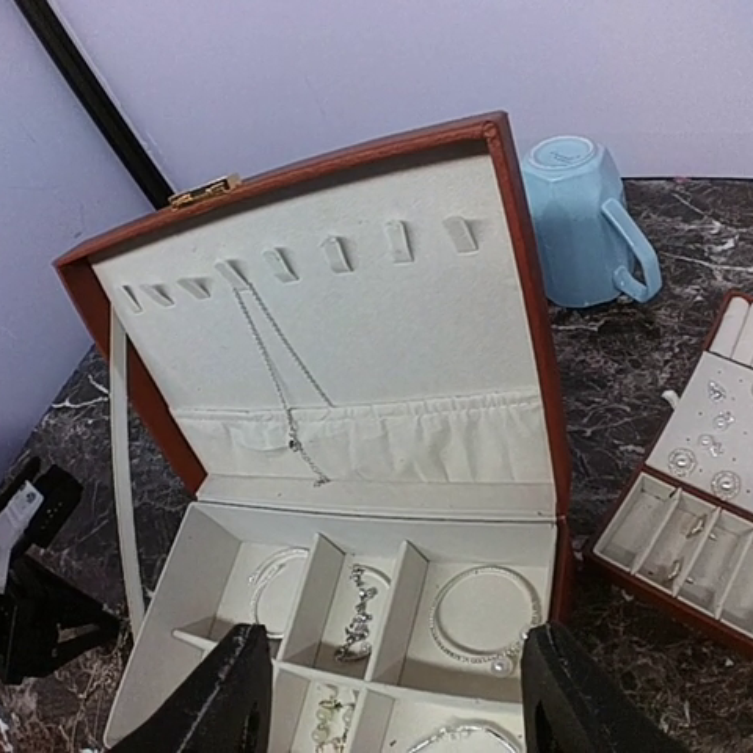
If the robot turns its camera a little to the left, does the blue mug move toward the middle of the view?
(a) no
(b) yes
a
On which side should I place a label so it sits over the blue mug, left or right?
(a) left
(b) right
b
